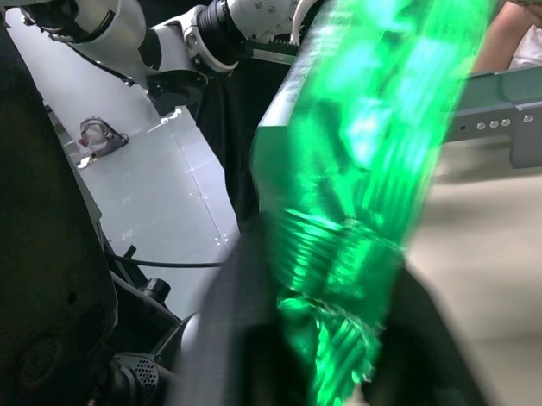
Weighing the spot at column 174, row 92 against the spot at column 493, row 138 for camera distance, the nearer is the spot at column 174, row 92.
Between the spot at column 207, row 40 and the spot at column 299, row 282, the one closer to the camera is the spot at column 299, row 282.
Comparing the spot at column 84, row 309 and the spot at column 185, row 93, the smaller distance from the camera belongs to the spot at column 84, row 309.
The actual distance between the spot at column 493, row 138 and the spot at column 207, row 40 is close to 362 mm.
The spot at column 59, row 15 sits 237 mm from the camera.
